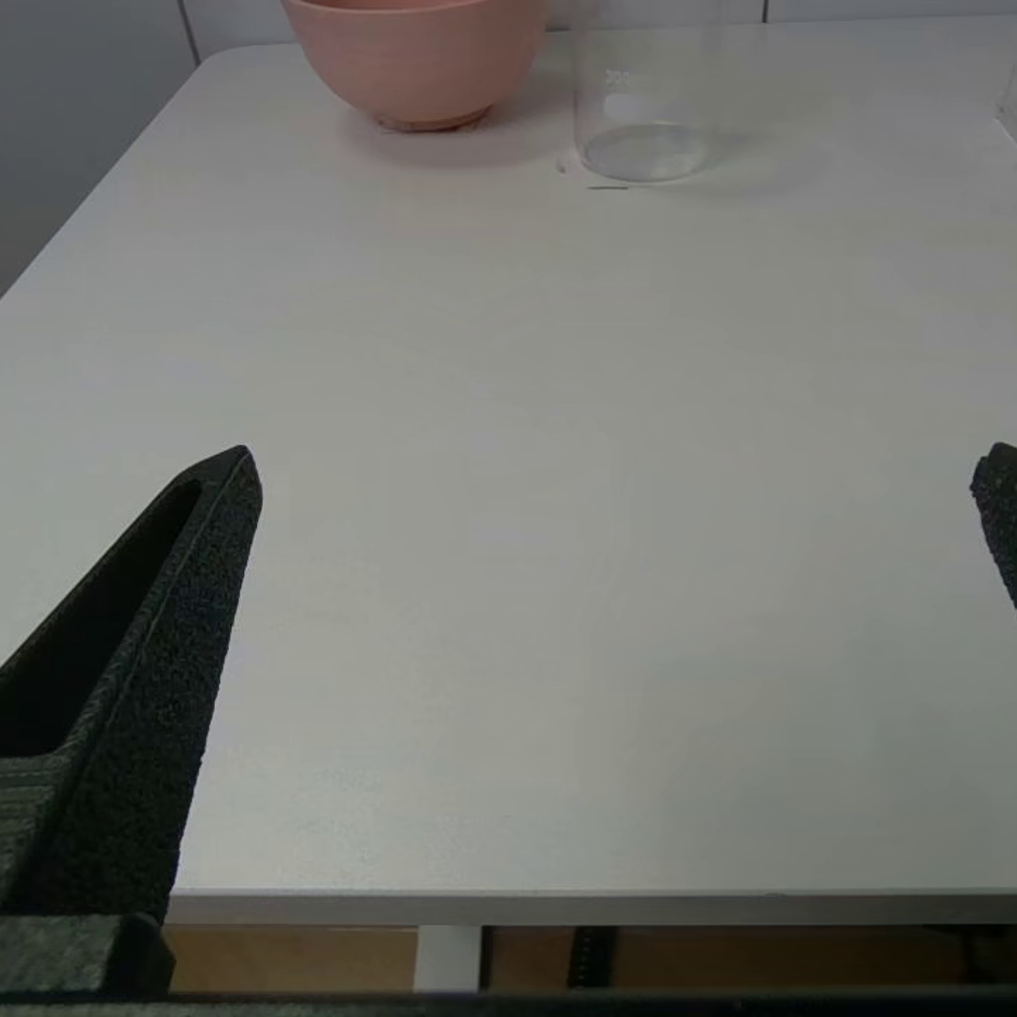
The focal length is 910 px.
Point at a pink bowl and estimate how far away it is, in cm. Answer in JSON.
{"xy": [420, 58], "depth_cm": 46.0}
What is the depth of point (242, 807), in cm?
23.1
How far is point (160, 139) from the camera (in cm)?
52.5
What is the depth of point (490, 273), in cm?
40.1
